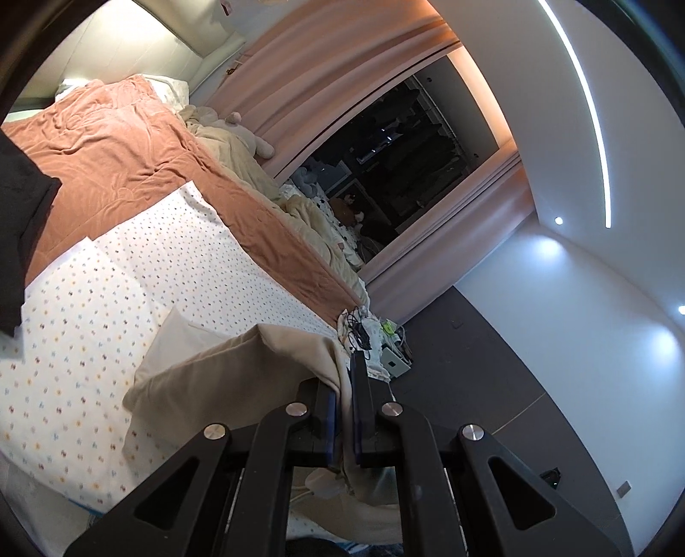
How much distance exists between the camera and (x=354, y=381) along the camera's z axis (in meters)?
0.10

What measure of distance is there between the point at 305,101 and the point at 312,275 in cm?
107.7

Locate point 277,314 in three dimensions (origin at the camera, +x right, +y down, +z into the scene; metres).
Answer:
(-0.193, 0.074, 0.800)

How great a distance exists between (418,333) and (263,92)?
211.6 cm

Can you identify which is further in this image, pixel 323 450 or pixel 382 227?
pixel 382 227

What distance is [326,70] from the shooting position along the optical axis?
3.665 feet

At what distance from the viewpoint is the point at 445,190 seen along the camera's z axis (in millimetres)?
2003

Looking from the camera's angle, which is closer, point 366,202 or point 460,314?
point 460,314

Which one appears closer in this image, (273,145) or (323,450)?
(323,450)

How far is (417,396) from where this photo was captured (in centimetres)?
177.4

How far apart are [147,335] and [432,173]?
229.9 centimetres

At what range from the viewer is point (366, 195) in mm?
2442

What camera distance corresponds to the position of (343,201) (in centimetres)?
238.2

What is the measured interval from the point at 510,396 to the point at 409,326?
3.530 ft

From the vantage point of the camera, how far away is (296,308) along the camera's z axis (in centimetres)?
94.0

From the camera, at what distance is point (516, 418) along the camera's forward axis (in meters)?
1.22

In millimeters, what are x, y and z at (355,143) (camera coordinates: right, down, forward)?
(120, -1146, 1831)
